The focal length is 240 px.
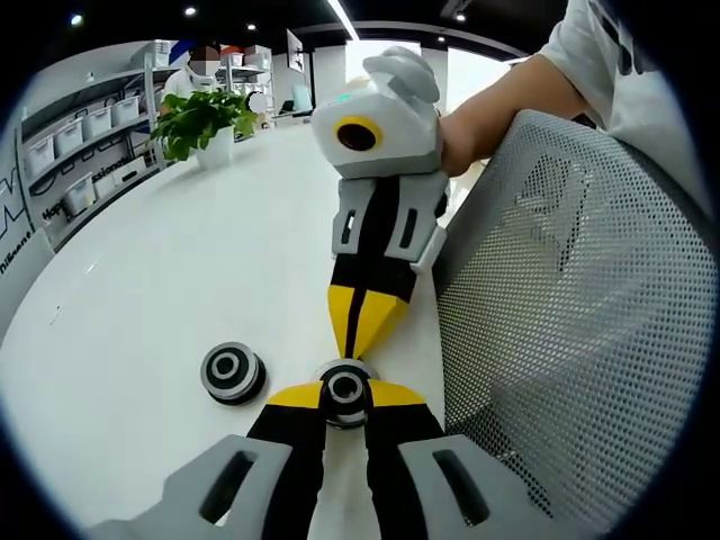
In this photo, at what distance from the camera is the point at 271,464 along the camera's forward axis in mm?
48

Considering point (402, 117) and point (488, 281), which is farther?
point (488, 281)

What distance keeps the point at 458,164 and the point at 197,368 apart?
0.892 ft

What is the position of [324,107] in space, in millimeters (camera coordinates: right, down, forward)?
(-16, -88, 103)

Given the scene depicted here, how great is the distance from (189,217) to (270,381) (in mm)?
356

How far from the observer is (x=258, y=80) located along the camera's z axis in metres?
2.970

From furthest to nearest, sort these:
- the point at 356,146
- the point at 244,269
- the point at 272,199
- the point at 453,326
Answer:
the point at 272,199
the point at 244,269
the point at 453,326
the point at 356,146

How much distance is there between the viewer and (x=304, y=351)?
0.161 metres

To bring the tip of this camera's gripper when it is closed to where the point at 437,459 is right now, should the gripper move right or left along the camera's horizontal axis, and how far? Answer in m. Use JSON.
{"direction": "right", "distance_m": 0.021}

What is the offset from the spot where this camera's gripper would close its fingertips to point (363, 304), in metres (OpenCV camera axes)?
(0.001, -0.041, 0.025)

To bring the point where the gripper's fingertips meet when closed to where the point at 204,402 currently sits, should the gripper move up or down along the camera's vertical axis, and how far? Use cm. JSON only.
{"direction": "down", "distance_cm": 3.0}

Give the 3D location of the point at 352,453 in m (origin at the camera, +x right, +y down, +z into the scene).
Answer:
(-0.002, 0.102, 0.107)

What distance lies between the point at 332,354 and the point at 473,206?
19.0 centimetres

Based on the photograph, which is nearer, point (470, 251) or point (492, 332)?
point (492, 332)

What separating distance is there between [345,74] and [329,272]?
17.899 feet

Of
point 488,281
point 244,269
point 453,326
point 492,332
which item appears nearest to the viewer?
point 492,332

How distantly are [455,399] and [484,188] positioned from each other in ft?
0.638

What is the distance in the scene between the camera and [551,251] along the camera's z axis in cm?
12.7

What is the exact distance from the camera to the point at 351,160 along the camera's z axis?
0.439 feet

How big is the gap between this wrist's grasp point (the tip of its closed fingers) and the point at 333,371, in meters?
0.021

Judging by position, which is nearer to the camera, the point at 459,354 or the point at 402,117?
the point at 402,117

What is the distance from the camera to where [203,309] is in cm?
18.7

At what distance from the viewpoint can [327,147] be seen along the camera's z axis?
12.6 centimetres

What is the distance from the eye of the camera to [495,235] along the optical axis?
0.187 m

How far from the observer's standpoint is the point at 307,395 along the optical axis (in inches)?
3.68

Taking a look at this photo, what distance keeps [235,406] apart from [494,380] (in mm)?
181

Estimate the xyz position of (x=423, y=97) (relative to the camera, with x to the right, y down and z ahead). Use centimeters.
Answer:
(4.1, -10.7, 11.1)
